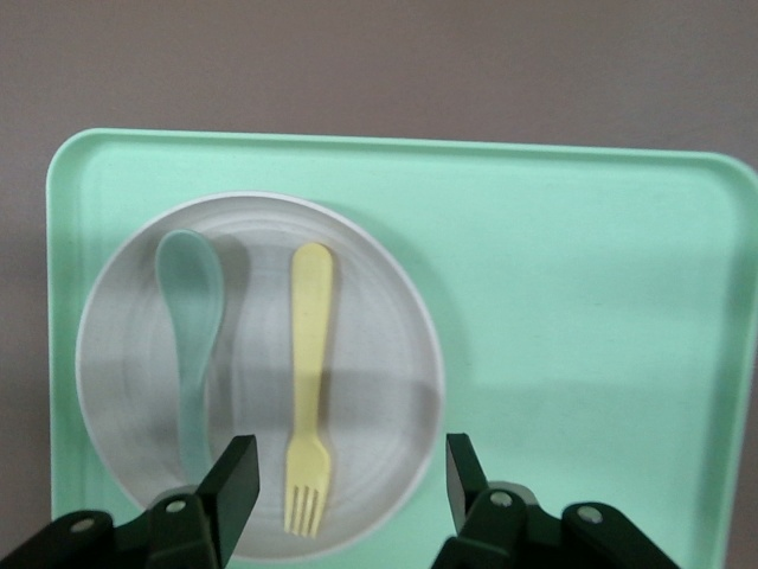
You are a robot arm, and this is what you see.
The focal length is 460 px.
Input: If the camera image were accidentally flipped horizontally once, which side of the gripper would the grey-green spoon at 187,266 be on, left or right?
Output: Right.
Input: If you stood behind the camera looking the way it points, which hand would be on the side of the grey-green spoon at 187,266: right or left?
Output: Left.
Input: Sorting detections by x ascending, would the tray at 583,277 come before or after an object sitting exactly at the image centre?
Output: After.
